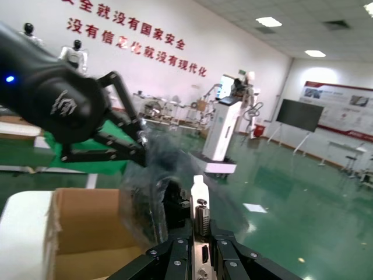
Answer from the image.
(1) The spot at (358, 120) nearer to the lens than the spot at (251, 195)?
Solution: no
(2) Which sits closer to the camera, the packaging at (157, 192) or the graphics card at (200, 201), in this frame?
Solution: graphics card
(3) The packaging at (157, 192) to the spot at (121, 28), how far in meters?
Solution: 5.84
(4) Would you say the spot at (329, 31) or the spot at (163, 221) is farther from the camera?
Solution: spot at (329, 31)
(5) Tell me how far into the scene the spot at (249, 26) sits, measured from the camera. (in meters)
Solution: 6.10
